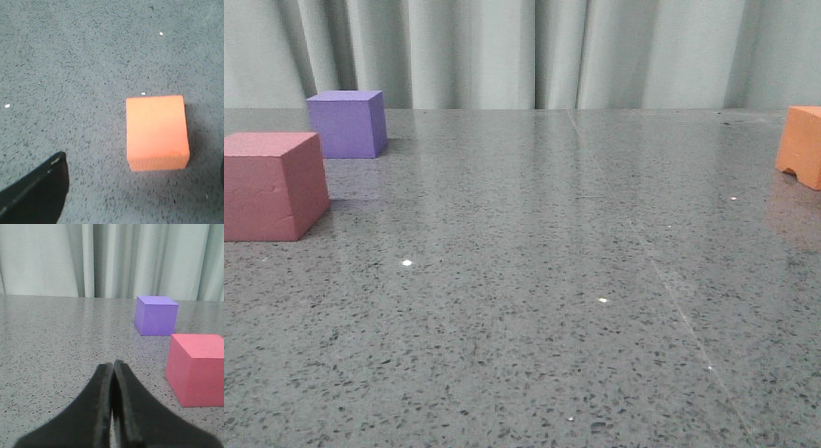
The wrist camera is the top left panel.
Distance from the fingertips to the orange cube at <157, 132>: 11.3 centimetres.
